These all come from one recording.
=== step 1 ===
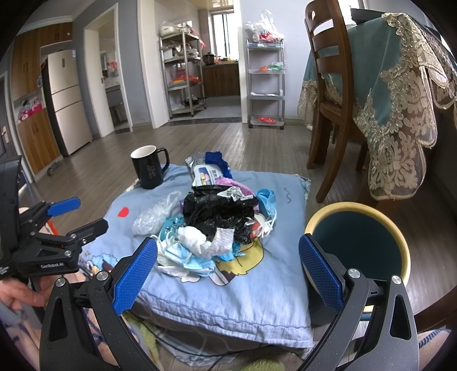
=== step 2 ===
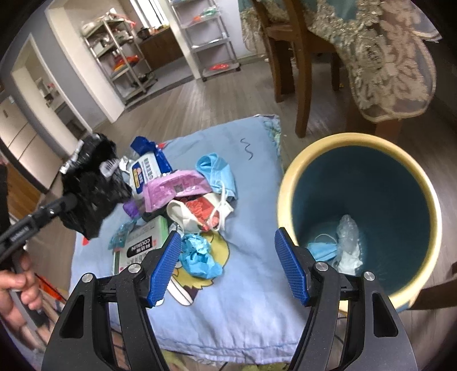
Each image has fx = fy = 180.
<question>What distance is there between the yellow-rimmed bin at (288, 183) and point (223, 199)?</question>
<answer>The distance is about 3.5 inches.</answer>
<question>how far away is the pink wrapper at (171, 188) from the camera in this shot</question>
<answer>It's about 9.9 inches away.</answer>
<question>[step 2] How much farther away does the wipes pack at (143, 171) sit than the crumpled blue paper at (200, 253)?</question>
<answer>I'd say 3.5 inches.</answer>
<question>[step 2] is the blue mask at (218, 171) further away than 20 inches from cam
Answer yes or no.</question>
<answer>No.</answer>
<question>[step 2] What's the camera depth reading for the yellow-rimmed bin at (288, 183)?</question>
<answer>8.5 inches from the camera.</answer>
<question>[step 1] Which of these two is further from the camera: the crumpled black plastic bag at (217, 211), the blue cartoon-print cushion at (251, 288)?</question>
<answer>The crumpled black plastic bag, it's more distant.</answer>
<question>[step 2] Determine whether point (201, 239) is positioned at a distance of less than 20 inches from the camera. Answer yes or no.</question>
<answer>Yes.</answer>
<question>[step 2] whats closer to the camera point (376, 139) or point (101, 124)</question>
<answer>Point (376, 139) is closer.</answer>
